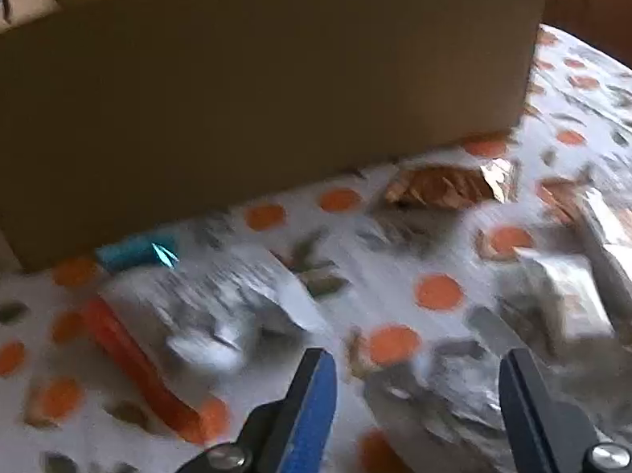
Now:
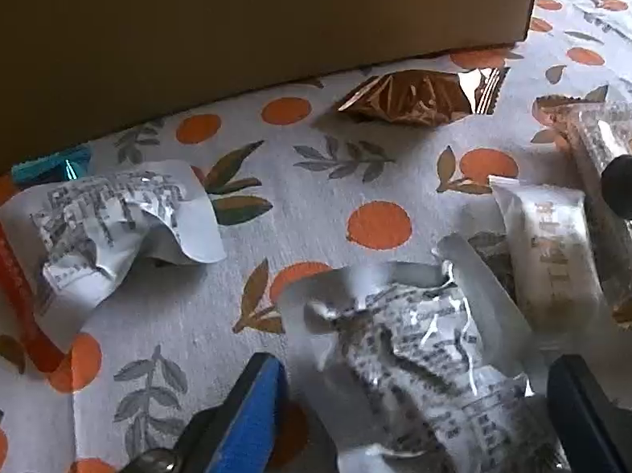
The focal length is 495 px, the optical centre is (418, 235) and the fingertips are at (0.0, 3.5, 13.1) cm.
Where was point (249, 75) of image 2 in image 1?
[303, 169]
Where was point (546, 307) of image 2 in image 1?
[574, 342]
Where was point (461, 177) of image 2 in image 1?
[493, 250]
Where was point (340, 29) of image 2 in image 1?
[377, 129]
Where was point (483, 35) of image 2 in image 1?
[486, 125]
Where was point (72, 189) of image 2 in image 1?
[177, 273]
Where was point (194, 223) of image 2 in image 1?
[293, 299]
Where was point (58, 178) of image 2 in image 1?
[154, 263]
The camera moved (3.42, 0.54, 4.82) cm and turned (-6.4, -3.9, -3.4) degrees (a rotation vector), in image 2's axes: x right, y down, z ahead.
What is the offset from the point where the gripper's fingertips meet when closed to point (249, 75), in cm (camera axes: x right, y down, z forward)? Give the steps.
In image 1: (303, 169)
Lens distortion: too large to triangulate
Depth ≈ 19.8 cm
Right of the camera ≈ -7.3 cm
Down from the camera ≈ -6.9 cm
Offset = (right, down, depth) - fingertips = (-7.3, -6.9, 19.8) - (0.0, 3.5, 13.1) = (-7.3, -10.4, 6.7) cm
Would the fingertips close on that exact spot? no
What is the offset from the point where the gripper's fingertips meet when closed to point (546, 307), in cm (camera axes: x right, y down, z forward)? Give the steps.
In image 1: (574, 342)
Lens distortion: too large to triangulate
Depth ≈ 12.8 cm
Right of the camera = (x - centre x) · depth / focal length = (546 - 418) · 12.8 / 495 = 3.3 cm
Down from the camera = (y - centre y) · depth / focal length = (307 - 235) · 12.8 / 495 = 1.9 cm
Offset = (right, down, depth) - fingertips = (3.3, 1.9, 12.8) - (0.0, 3.5, 13.1) = (3.3, -1.6, -0.3) cm
Would the fingertips close on that exact spot? maybe
